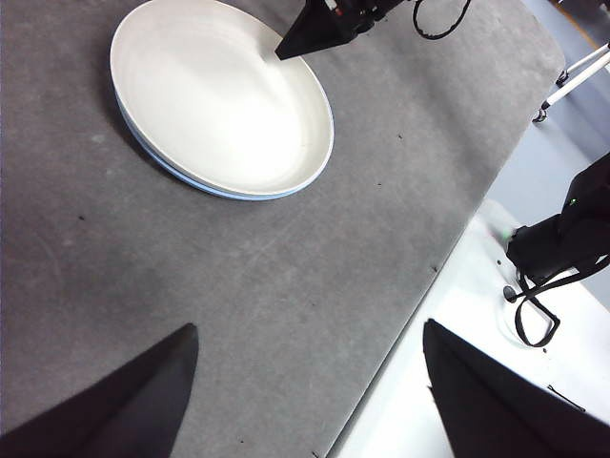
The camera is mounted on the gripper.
Tell me the gap between the fingertips and the white plate at <238, 118>. [centimeters] A rough figure will do. Return JSON.
Answer: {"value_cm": 32}
